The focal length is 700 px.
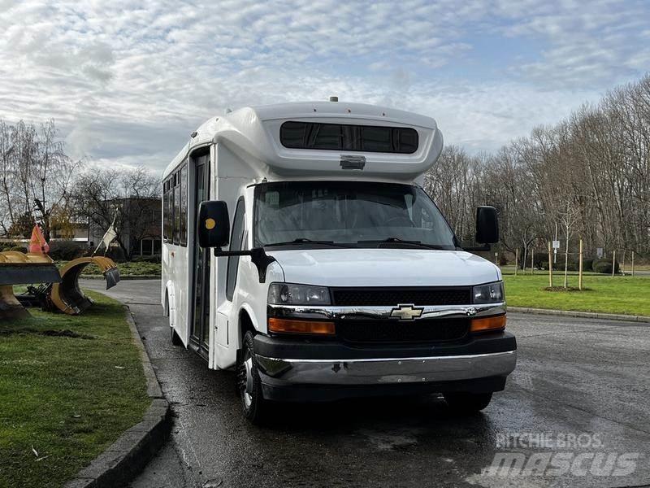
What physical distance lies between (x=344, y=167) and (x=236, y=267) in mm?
1432

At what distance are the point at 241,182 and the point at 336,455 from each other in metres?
3.00

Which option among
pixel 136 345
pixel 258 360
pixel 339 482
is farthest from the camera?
pixel 136 345

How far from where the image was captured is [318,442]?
566 cm

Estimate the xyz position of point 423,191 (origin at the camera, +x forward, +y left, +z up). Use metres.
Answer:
(7.21, -1.02, 0.54)

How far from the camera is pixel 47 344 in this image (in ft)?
32.1

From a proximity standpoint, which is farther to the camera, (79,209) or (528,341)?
(79,209)

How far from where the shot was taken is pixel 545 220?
207ft

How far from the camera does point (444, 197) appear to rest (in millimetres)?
77500

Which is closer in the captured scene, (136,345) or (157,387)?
(157,387)

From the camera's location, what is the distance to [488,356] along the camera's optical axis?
5633 millimetres

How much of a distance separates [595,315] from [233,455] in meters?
14.7

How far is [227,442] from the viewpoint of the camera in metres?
5.68

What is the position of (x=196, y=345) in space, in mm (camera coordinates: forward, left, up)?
(8461, 1559, -1225)

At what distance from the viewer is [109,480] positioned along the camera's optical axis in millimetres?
4449

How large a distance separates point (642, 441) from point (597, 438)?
34cm

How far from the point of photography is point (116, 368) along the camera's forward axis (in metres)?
8.23

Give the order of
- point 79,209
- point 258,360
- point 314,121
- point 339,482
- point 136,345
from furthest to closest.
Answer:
point 79,209 → point 136,345 → point 314,121 → point 258,360 → point 339,482

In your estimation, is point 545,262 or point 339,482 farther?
point 545,262

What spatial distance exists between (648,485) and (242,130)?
4.49 metres

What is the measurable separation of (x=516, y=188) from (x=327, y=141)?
228 feet

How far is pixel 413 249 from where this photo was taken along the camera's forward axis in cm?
630

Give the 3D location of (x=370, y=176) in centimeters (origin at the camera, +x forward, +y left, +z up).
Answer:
(690, -45, 67)
